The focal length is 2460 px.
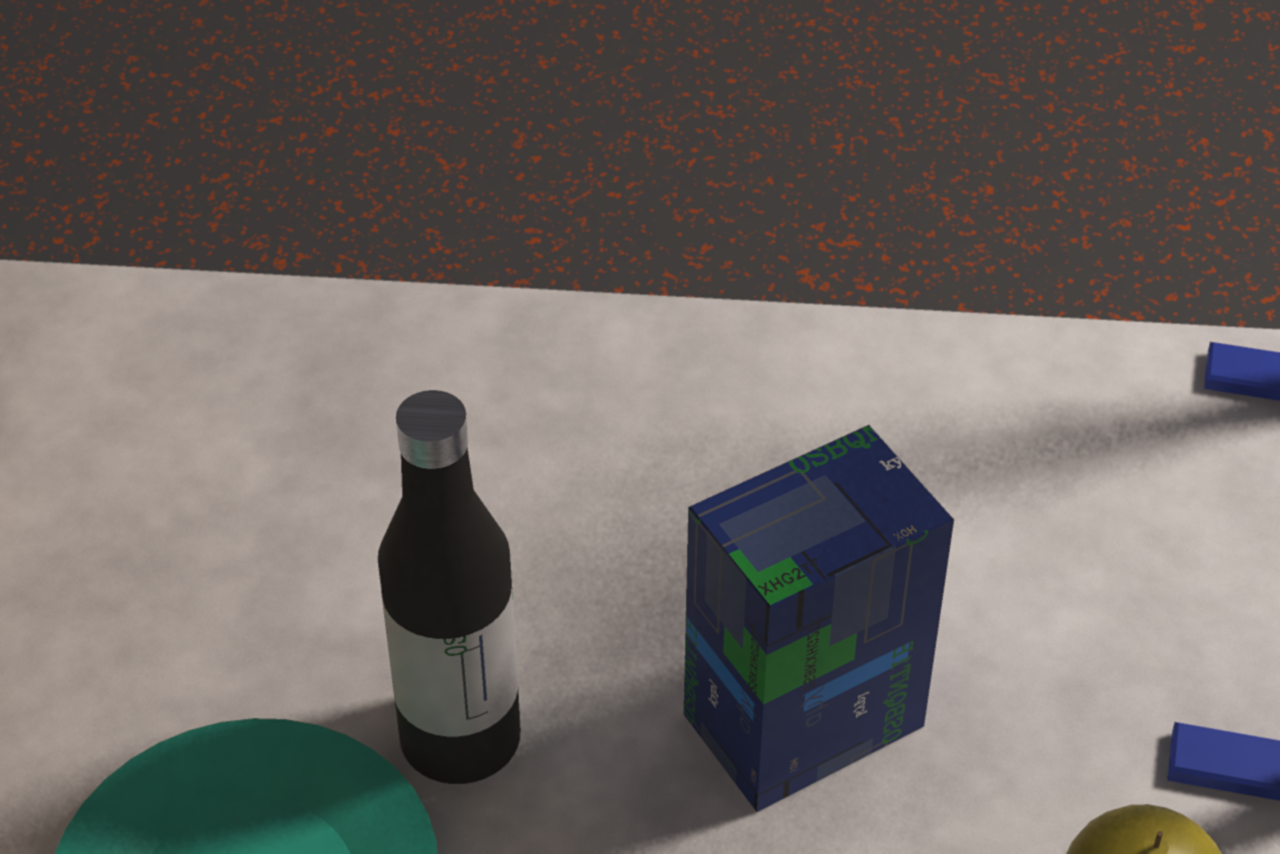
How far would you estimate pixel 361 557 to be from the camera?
50.84 inches

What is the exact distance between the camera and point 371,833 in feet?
3.821

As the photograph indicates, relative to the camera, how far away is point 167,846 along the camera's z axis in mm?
1166

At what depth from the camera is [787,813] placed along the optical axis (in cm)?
118.4

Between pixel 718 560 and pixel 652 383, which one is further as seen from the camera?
pixel 652 383

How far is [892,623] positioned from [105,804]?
382 mm

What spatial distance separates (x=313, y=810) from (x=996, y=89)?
151.6 cm

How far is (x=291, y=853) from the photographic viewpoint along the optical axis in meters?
1.164

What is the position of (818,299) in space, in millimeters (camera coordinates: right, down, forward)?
(167, -119, 2297)

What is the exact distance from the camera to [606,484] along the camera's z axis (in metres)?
1.326

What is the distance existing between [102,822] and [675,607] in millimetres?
307

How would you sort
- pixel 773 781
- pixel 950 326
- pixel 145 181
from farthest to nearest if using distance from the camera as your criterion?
pixel 145 181, pixel 950 326, pixel 773 781

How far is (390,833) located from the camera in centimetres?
116.2

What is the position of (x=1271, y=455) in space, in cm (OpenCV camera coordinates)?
(34.4, 1.6, 134.0)

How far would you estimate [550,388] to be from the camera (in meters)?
1.374

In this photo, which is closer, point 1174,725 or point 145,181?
point 1174,725

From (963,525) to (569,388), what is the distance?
0.234 metres
